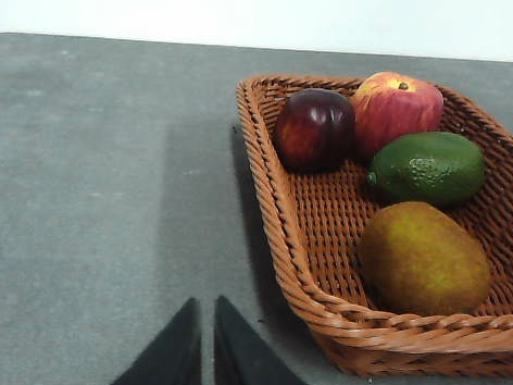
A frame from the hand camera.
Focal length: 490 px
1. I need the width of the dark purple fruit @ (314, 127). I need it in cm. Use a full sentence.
The estimated width of the dark purple fruit @ (314, 127) is 6.1 cm.
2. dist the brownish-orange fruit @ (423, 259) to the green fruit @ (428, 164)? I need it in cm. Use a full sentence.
The brownish-orange fruit @ (423, 259) and the green fruit @ (428, 164) are 10.4 cm apart.
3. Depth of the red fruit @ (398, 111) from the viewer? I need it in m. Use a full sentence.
The estimated depth of the red fruit @ (398, 111) from the camera is 0.367 m.
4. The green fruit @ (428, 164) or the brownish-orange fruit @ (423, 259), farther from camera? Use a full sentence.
Depth comparison of the green fruit @ (428, 164) and the brownish-orange fruit @ (423, 259): the farther is the green fruit.
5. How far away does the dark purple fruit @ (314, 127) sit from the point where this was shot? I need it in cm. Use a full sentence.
From the lens, the dark purple fruit @ (314, 127) is about 36.5 cm away.
